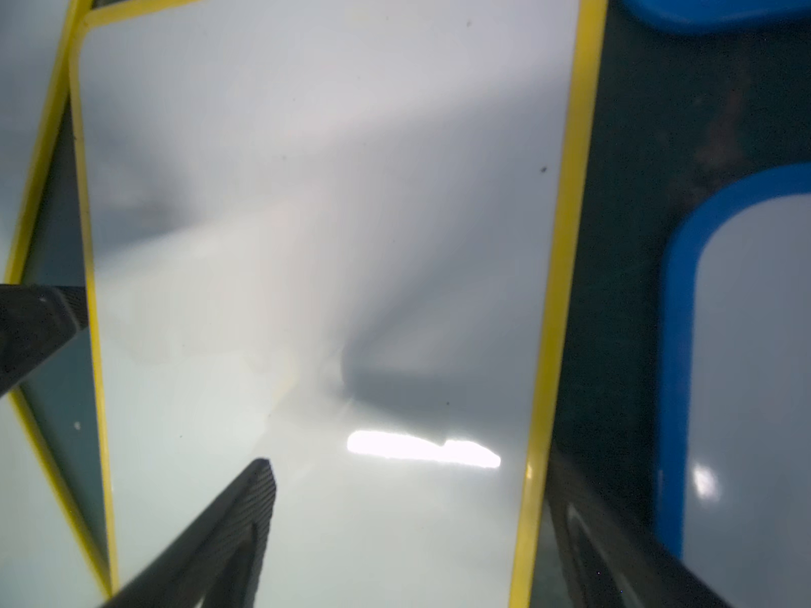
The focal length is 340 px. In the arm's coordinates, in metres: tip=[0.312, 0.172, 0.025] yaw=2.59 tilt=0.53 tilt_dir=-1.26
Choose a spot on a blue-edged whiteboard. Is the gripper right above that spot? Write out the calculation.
Blue-edged whiteboard: pixel (774, 309)
Where the gripper would land: (426, 445)
Gap right in the image ≈ 0.080 m
Gap up in the image ≈ 0.049 m
Image right, in the arm's axes = (cos(yaw), sin(yaw)) = (cos(2.59), sin(2.59)) = (-0.852, 0.524)
Image up, in the arm's axes = (-sin(yaw), cos(yaw)) = (-0.524, -0.852)
Move = gap right × image right + gap up × image up = 0.080 × (-0.852, 0.524) + 0.049 × (-0.524, -0.852) = (-0.094, 0.000) m
New position = tip + move = (0.312, 0.172) + (-0.094, 0.000) = (0.218, 0.172) m
Distance to move = √((-0.094)² + 0.000²) = 0.094 m
Lined up (within 0.02 m)? 0.094 ≥ 0.02, so no
